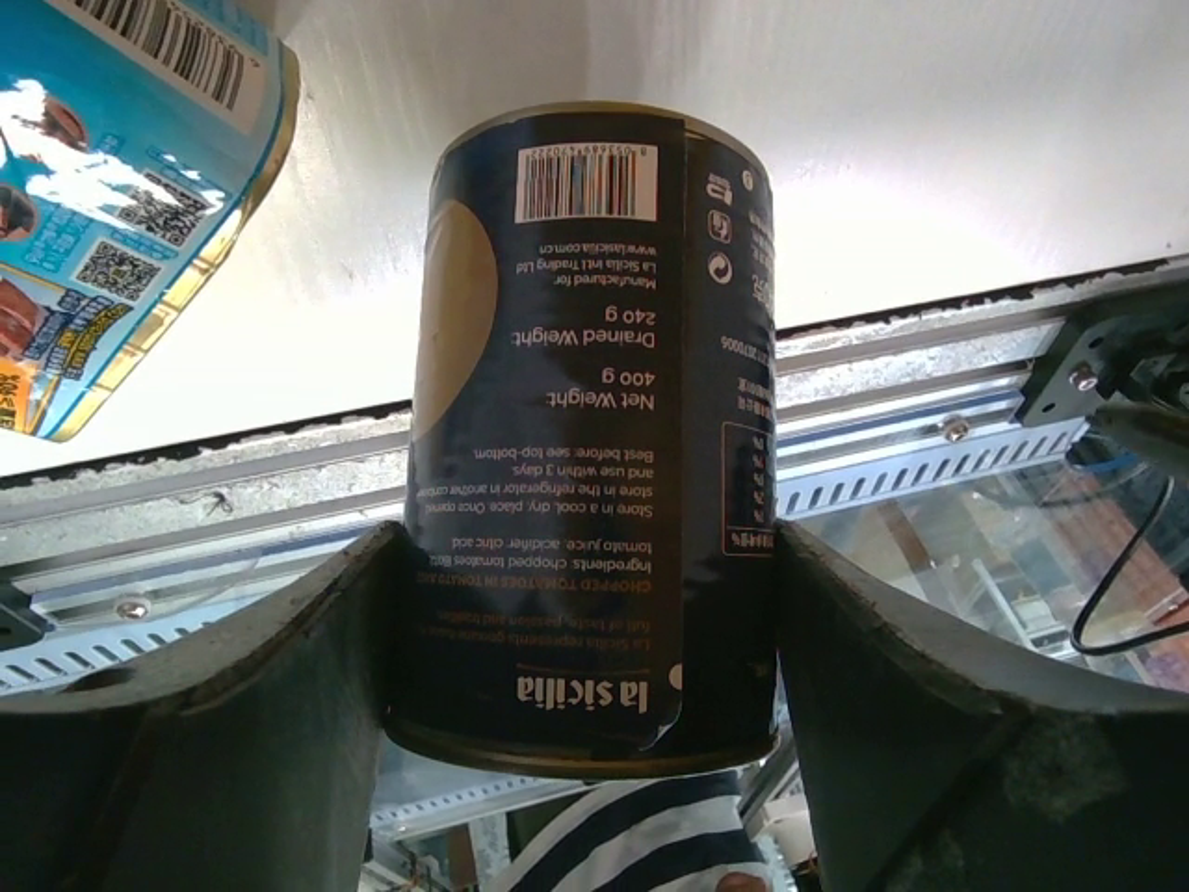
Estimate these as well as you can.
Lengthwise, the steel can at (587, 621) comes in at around 10.5 cm.
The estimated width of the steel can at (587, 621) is 6.3 cm.
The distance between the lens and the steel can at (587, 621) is 10.4 cm.
